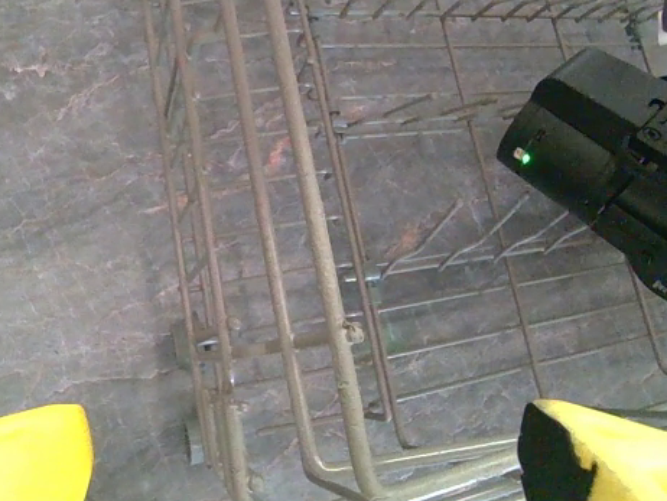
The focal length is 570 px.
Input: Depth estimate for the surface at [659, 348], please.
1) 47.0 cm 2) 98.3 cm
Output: 1)
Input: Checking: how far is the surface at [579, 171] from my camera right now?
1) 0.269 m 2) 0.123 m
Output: 1)
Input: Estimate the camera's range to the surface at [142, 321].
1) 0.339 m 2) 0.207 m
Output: 1)
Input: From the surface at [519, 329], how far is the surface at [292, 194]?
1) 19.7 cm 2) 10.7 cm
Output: 1)
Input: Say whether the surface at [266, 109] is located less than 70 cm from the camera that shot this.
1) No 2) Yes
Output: 2)
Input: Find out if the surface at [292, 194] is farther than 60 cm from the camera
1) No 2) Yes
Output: 1)
